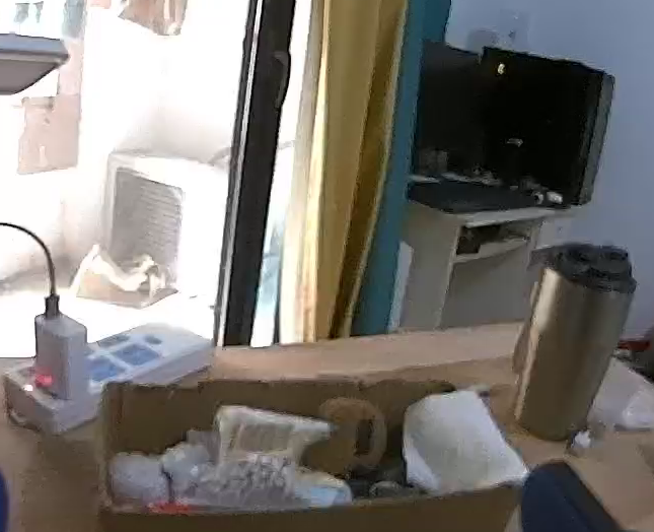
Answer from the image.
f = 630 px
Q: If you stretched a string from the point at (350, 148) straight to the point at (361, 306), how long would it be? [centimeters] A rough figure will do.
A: 37 cm
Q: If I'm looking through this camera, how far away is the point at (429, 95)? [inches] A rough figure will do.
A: 69 in
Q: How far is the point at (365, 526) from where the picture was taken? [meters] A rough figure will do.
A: 0.33 m
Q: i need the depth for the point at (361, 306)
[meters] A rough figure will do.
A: 1.35 m
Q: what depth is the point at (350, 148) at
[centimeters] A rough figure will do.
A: 114 cm
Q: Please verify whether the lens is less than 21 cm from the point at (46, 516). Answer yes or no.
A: no
